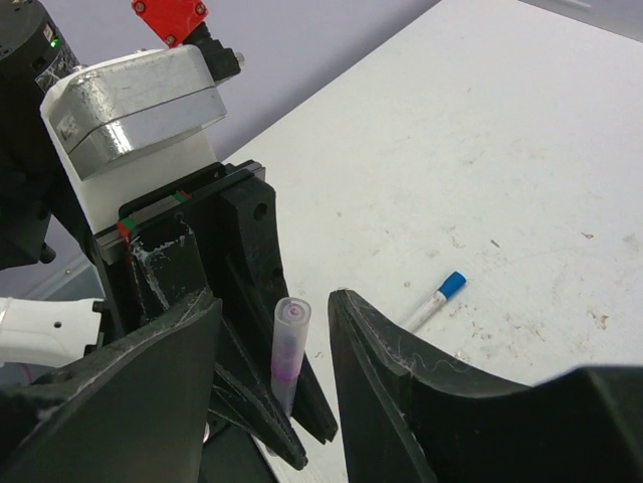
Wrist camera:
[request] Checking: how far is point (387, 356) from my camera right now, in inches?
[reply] 3.4
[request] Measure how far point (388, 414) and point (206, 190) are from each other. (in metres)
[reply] 0.123
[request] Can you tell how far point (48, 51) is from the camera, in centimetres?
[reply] 16.4
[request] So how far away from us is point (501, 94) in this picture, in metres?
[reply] 0.634
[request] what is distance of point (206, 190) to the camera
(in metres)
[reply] 0.172
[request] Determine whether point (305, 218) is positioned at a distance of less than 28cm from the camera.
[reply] no
